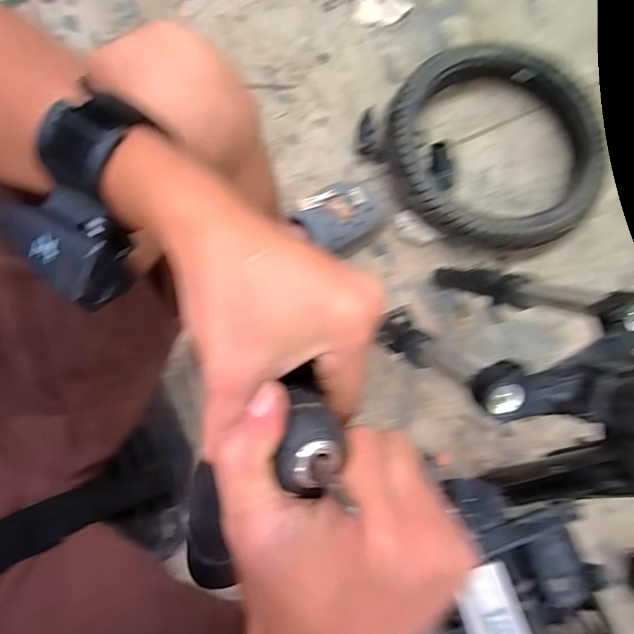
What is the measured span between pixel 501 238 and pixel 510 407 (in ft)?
1.320

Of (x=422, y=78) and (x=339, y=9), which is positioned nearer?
(x=422, y=78)

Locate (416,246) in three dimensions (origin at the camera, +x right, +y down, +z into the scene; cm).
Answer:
(17.0, -12.0, 72.7)

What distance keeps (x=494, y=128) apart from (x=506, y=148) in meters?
0.042

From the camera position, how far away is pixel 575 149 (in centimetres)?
75.7

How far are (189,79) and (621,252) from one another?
764 mm

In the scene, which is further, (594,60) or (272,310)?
(594,60)

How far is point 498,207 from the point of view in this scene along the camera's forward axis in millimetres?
747

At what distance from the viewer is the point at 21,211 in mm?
217

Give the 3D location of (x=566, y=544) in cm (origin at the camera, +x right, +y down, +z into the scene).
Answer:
(34.2, 31.1, 58.5)

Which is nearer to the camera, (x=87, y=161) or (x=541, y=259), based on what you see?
(x=87, y=161)

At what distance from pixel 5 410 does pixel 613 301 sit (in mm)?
502

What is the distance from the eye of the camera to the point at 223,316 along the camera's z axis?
177mm

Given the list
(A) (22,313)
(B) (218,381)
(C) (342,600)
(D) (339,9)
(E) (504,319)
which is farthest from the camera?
(D) (339,9)

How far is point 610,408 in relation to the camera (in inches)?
12.28

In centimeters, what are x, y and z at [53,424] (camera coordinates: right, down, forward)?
(-21.9, 9.0, 35.6)

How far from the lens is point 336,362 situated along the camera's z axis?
0.175 metres

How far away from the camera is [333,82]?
2.548ft

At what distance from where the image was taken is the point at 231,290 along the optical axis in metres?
0.176

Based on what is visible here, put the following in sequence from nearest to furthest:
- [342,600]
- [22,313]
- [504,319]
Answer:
[342,600], [22,313], [504,319]

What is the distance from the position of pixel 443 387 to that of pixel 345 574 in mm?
574

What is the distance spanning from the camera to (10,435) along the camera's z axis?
1.107ft

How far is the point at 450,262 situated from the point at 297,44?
492mm
